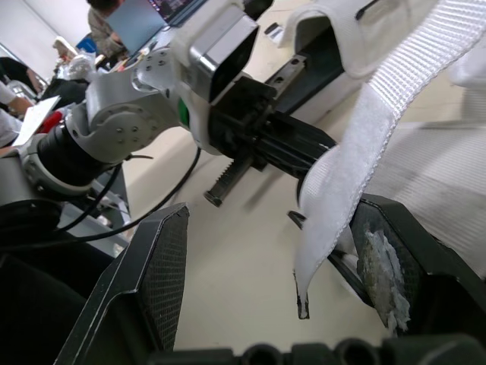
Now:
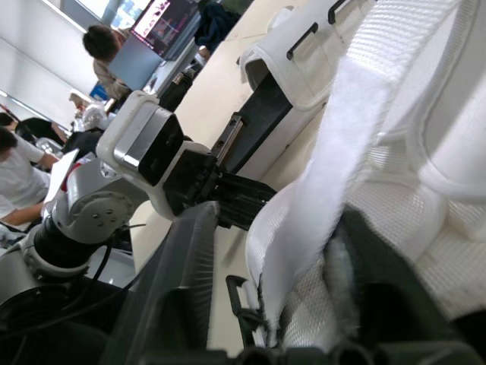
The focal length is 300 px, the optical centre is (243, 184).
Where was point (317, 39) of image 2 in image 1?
[387, 6]
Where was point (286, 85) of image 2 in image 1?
[345, 47]
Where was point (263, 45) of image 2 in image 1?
[326, 3]
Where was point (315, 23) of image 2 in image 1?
out of view
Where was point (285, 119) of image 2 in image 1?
[334, 83]
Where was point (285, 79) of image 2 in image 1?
[345, 40]
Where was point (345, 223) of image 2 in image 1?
on the gripper
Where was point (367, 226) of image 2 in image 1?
on the gripper
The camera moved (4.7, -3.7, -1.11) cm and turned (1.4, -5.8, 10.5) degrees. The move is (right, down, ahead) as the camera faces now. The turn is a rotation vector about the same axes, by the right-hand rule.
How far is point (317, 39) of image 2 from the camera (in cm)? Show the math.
Same point in image 1: (387, 6)
Lens distortion: small
Corrected for the turn = (387, 6) rotated by (-1.4, 5.8, -10.5) degrees = (387, -19)
Shift in x = 387 - 317 = 70 px
Pixels from centre = 387 - 243 = 144 px
Depth = (focal length · move right - pixels from centre · move ahead) / shift = (300 · 4.7 - 144 · (-1.11)) / 70 = (1410 - (-159.84)) / 70 = 1569.84 / 70 = 22.4 cm
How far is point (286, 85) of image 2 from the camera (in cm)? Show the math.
Same point in image 1: (345, 47)
Lens distortion: small
Corrected for the turn = (345, 47) rotated by (-1.4, 5.8, -10.5) degrees = (351, 32)
Shift in x = 351 - 286 = 65 px
Pixels from centre = 351 - 243 = 108 px
Depth = (focal length · move right - pixels from centre · move ahead) / shift = (300 · 4.7 - 108 · (-1.11)) / 65 = (1410 - (-119.88)) / 65 = 1529.88 / 65 = 23.5 cm
